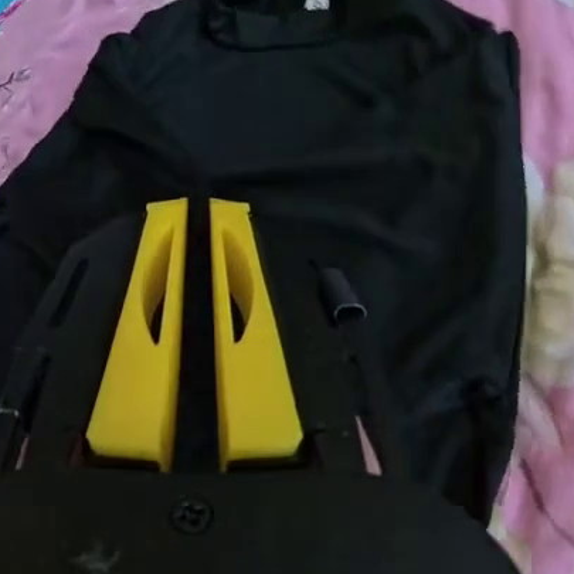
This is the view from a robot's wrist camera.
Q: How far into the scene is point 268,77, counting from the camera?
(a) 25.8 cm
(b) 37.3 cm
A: a
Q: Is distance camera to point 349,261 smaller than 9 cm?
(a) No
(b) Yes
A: a
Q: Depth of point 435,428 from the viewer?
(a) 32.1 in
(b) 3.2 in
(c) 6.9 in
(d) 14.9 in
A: c
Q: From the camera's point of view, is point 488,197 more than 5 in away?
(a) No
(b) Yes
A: b
